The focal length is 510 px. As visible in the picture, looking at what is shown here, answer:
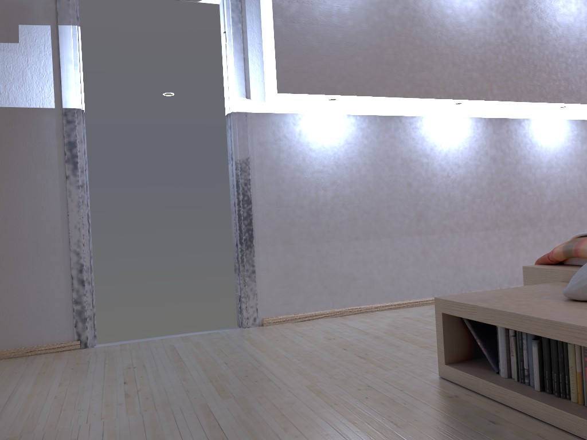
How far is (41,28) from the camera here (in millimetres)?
2729

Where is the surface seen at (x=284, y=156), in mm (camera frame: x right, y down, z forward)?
(-59, -400, 3179)

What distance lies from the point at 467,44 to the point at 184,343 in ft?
8.64

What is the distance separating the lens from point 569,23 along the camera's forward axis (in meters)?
3.73

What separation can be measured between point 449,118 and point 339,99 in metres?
0.93

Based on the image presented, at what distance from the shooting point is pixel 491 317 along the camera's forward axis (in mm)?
1656

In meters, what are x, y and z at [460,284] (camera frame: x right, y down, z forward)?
(1.19, 0.46, 3.61)

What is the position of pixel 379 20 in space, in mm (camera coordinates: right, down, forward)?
(536, -1251, 3182)

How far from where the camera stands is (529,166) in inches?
152

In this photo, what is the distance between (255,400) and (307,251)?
1.50m

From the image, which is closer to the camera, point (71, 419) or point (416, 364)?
point (71, 419)

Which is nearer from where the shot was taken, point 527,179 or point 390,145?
point 390,145

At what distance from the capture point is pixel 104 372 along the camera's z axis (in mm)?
2276

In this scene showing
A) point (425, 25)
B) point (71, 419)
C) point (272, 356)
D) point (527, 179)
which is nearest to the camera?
point (71, 419)

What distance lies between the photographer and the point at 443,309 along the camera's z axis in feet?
6.21

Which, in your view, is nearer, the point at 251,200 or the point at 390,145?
the point at 251,200

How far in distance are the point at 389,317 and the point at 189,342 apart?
4.03 ft

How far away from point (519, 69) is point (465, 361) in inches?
96.7

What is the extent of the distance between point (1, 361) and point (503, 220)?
3.32 m

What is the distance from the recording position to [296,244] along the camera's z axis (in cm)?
319

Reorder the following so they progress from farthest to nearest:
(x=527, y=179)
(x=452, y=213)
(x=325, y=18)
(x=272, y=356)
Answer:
(x=527, y=179) > (x=452, y=213) > (x=325, y=18) > (x=272, y=356)

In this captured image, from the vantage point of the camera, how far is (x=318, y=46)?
3.04 metres

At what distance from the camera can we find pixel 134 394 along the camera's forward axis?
194 cm
